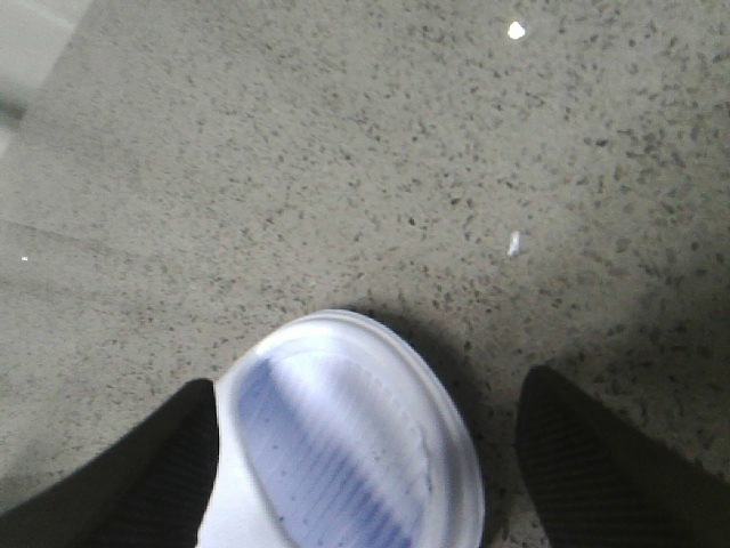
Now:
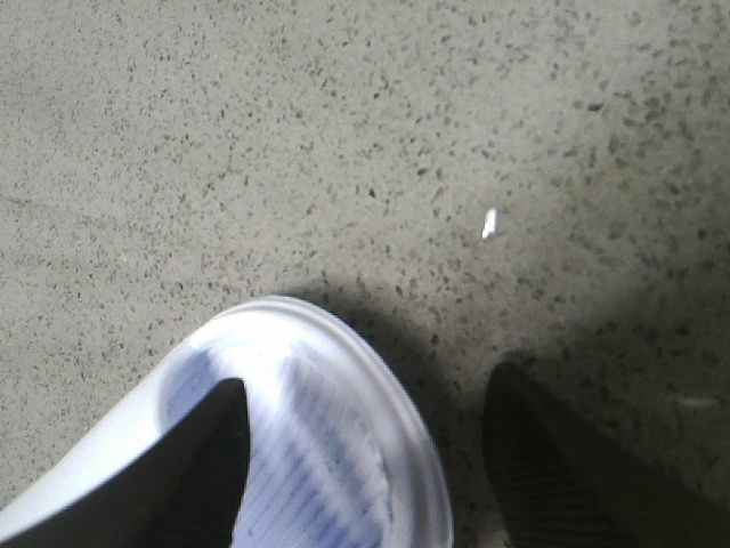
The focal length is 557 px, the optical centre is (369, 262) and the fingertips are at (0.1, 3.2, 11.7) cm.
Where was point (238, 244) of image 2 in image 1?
[294, 270]
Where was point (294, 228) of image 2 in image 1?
[344, 254]
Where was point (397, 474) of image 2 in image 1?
[436, 458]
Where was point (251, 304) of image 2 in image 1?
[307, 317]
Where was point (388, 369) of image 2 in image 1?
[429, 369]
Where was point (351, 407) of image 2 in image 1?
[397, 402]
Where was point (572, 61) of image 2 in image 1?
[581, 104]
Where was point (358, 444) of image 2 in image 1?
[402, 431]
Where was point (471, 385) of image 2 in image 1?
[500, 384]
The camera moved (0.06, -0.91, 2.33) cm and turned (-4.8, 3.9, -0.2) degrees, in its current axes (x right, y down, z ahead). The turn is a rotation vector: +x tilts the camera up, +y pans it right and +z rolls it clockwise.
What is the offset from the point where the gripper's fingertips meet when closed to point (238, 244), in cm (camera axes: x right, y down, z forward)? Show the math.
Match in image 1: (294, 270)
Lens distortion: small
Corrected for the turn = (294, 270) rotated by (4.8, -3.9, 0.2) degrees = (255, 223)
Disparity in y = 223 - 244 = -21 px
Pixels from centre = 223 - 262 = -39 px
Depth = (focal length * move down - pixels from centre * move ahead) / disparity = (557 * (-0.91) - (-39) * 2.33) / (-21) = (-506.87 - (-90.87)) / (-21) = -416 / (-21) = 19.8 cm
Right of the camera = (x - centre x) * depth / focal length = (238 - 369) * 19.8 / 557 = -4.7 cm
Down from the camera = (y - centre y) * depth / focal length = (244 - 262) * 19.8 / 557 = -0.6 cm
Offset = (right, down, depth) - fingertips = (-4.7, -0.6, 19.8) - (0.1, 3.2, 11.7) = (-4.8, -3.8, 8.1) cm
Is that point where the fingertips would close? no
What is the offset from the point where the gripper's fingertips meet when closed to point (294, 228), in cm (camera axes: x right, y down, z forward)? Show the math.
Match in image 1: (344, 254)
Lens distortion: small
Corrected for the turn = (344, 254) rotated by (4.8, -3.9, 0.2) degrees = (306, 207)
Disparity in y = 207 - 228 = -21 px
Pixels from centre = 207 - 262 = -55 px
Depth = (focal length * move down - pixels from centre * move ahead) / disparity = (557 * (-0.91) - (-55) * 2.33) / (-21) = (-506.87 - (-128.15)) / (-21) = -378.72 / (-21) = 18.0 cm
Right of the camera = (x - centre x) * depth / focal length = (294 - 369) * 18.0 / 557 = -2.4 cm
Down from the camera = (y - centre y) * depth / focal length = (228 - 262) * 18.0 / 557 = -1.1 cm
Offset = (right, down, depth) - fingertips = (-2.4, -1.1, 18.0) - (0.1, 3.2, 11.7) = (-2.5, -4.3, 6.3) cm
Is that point where the fingertips would close? no
